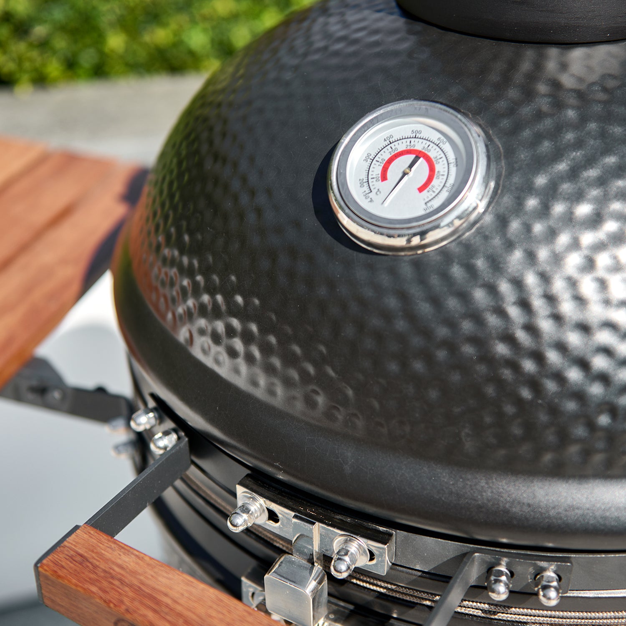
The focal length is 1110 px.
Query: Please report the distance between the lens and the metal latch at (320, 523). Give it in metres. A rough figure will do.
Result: Looks like 0.53 metres.
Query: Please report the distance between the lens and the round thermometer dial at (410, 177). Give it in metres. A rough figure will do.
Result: Looks like 0.52 metres.
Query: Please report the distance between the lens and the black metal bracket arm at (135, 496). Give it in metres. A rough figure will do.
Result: Looks like 0.55 metres.
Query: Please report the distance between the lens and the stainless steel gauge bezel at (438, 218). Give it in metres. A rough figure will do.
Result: Looks like 0.50 metres.
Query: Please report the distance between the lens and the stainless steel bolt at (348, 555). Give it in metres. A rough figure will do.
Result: Looks like 0.52 metres.
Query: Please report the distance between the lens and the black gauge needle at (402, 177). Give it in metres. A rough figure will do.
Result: Looks like 0.52 metres.
